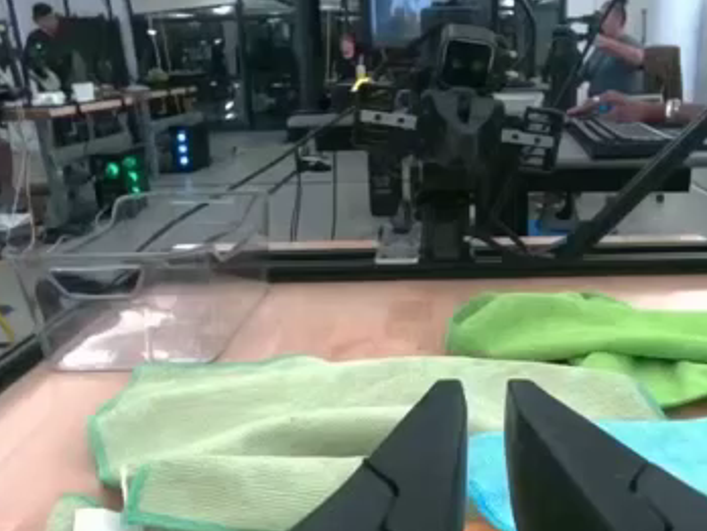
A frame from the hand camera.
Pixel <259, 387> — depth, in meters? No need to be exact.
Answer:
0.46
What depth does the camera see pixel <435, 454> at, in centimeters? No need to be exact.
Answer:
8
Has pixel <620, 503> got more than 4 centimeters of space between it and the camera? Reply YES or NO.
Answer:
YES
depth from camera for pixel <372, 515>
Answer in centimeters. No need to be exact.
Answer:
6
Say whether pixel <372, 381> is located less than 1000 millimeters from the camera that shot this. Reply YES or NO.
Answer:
YES
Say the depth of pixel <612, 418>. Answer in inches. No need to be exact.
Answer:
16
